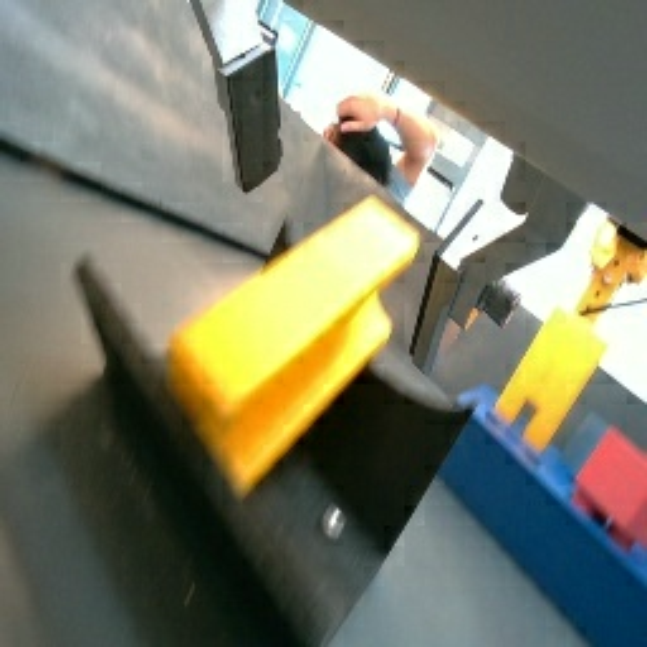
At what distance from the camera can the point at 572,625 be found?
0.274m

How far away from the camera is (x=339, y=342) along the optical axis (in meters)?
0.171

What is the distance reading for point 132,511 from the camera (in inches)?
5.00

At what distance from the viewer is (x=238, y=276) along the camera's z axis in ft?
1.247

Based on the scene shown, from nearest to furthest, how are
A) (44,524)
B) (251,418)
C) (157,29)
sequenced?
(44,524) → (251,418) → (157,29)

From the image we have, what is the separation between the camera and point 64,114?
0.284 m

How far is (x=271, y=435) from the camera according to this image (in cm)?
14.4

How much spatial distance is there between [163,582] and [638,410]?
59.0 centimetres

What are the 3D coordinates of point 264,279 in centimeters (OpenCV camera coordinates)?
(-1.8, -1.1, 13.5)

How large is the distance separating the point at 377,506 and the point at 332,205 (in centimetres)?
55.5

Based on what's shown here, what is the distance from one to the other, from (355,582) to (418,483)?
0.139ft

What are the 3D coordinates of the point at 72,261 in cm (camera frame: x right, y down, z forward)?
(-13.2, -2.5, 21.2)

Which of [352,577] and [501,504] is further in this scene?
[501,504]

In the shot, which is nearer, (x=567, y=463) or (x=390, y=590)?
(x=390, y=590)

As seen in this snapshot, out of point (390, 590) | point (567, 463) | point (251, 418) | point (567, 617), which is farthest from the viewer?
point (567, 463)

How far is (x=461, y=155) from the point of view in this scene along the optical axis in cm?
258.4

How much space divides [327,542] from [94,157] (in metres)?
0.276

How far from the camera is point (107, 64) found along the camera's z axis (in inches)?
12.73

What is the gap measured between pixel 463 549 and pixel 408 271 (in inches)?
16.20

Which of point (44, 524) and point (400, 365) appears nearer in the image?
point (44, 524)

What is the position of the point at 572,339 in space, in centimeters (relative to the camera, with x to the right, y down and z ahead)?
(24.5, 1.2, 37.4)

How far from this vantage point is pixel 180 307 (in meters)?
0.255

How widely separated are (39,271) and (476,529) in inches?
11.99
